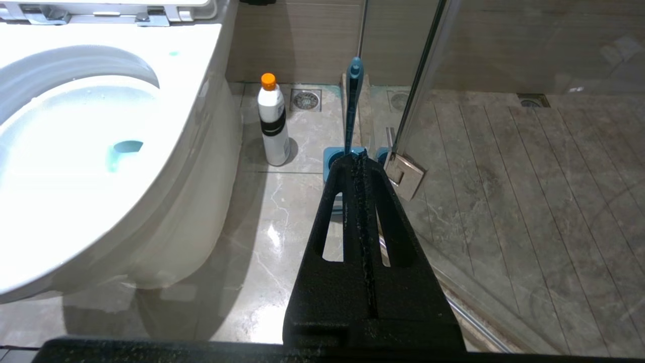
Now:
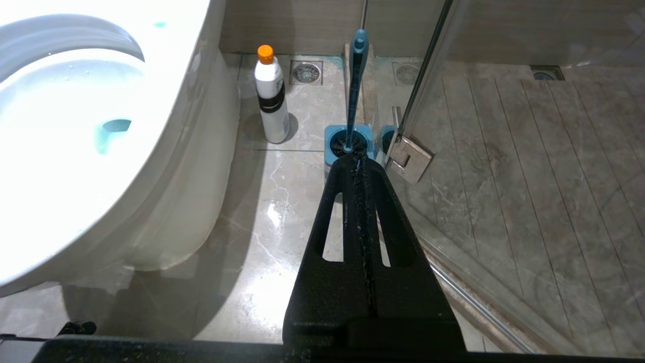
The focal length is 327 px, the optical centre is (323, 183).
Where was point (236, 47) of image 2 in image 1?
[241, 76]
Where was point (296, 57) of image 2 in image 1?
[296, 86]
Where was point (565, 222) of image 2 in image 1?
[555, 240]
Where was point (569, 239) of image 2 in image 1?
[561, 257]
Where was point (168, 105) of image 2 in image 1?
[179, 127]
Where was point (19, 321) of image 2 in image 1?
[18, 340]
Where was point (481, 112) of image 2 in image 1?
[473, 135]
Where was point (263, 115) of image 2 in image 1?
[265, 138]
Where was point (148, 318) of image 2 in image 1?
[148, 338]
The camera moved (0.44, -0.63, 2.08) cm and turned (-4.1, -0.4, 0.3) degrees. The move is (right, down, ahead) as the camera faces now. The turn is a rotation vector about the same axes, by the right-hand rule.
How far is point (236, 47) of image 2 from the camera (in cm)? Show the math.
Match in image 1: (241, 76)
Lens distortion: small
Without the rotation = (241, 76) rotated by (4.1, 0.4, -0.3) degrees = (241, 50)
Disparity in x = 241 - 236 = 5 px, too small to triangulate
Estimated depth: about 87.6 cm
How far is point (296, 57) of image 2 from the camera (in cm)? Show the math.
Match in image 1: (296, 86)
Lens distortion: small
Without the rotation = (296, 86) rotated by (4.1, 0.4, -0.3) degrees = (297, 60)
Disparity in y = 60 - 57 = 3 px, too small to triangulate
Estimated depth: about 88.7 cm
